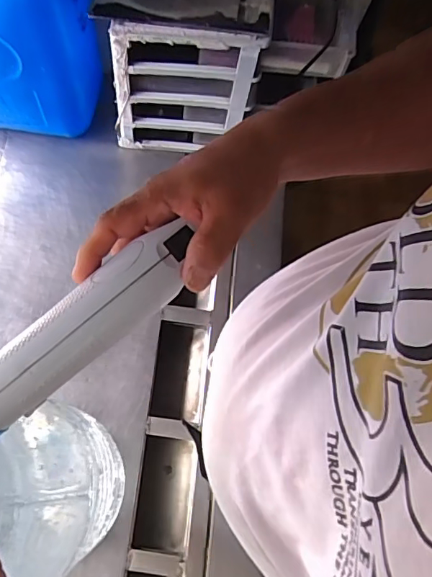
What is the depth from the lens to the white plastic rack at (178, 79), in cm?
76.5
